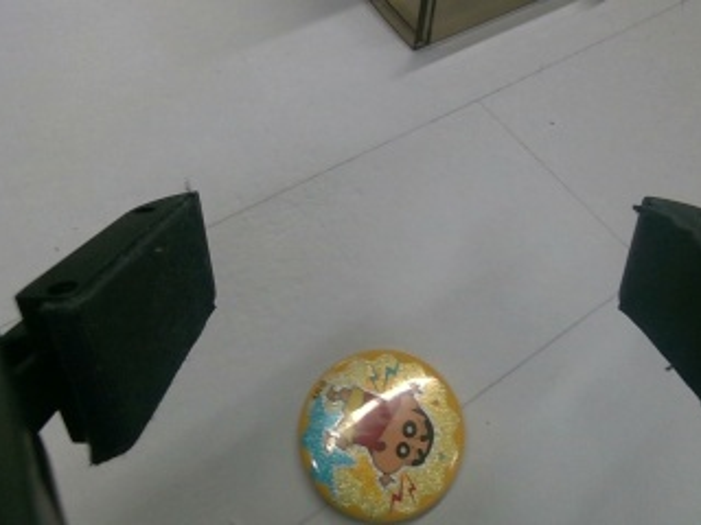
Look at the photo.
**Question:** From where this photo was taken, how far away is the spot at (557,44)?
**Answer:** Around 21 cm

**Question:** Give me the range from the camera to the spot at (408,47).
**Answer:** Around 21 cm

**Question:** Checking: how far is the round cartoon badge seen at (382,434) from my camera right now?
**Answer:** Around 13 cm

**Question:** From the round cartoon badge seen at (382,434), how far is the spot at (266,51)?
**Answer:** Around 16 cm

